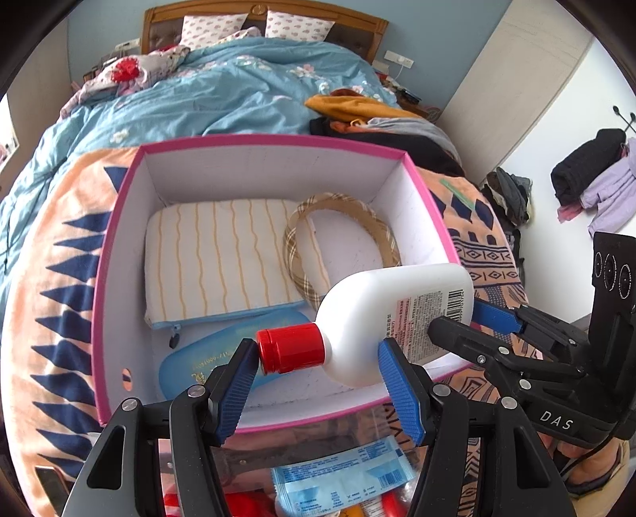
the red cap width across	21 millimeters
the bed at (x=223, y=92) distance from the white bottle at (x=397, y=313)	839 millimeters
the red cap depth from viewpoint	109 millimeters
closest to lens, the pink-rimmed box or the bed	the pink-rimmed box
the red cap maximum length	31 millimeters
